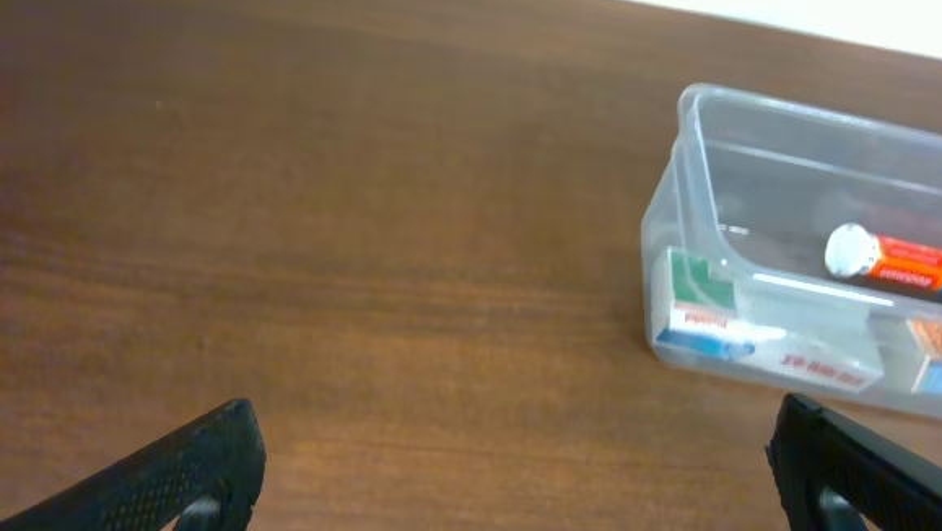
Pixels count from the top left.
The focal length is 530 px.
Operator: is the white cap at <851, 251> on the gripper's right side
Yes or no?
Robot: yes
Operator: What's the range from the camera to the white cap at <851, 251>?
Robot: ~13.3in
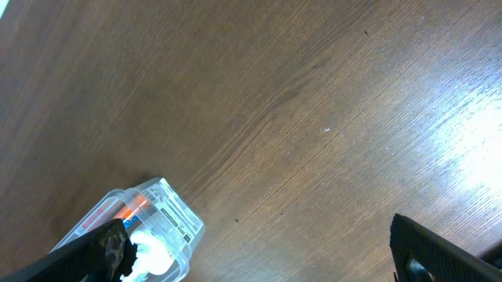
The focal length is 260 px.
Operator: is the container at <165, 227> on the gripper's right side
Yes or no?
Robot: no
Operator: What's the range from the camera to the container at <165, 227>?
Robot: ~12.5in
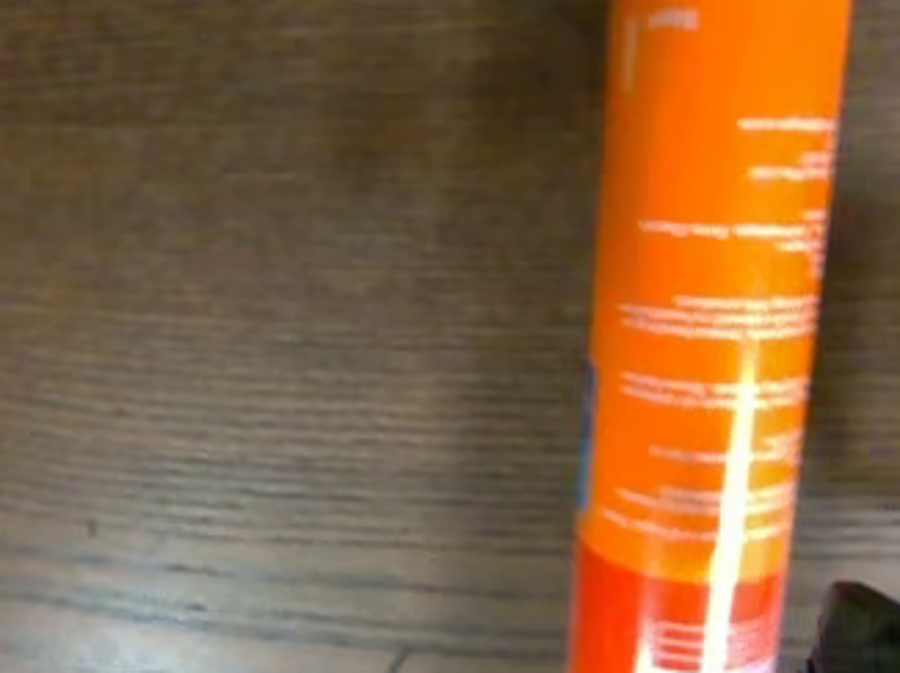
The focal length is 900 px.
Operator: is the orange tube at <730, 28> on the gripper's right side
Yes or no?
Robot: yes
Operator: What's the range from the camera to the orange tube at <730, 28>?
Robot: ~4.1in
